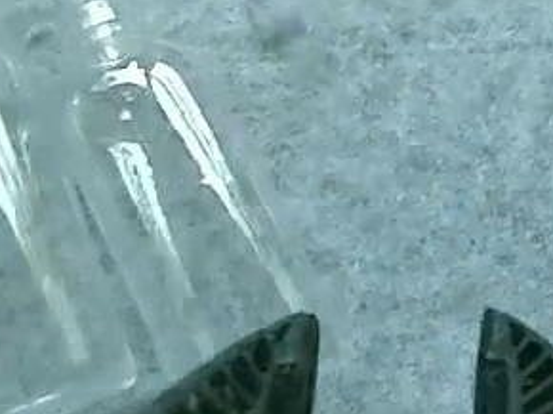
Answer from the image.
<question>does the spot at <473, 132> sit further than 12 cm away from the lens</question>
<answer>yes</answer>
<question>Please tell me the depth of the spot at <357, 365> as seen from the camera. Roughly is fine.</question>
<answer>22 cm</answer>
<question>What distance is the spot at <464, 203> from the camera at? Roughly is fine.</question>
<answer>23 cm</answer>
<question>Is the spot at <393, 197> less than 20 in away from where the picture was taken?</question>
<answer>yes</answer>
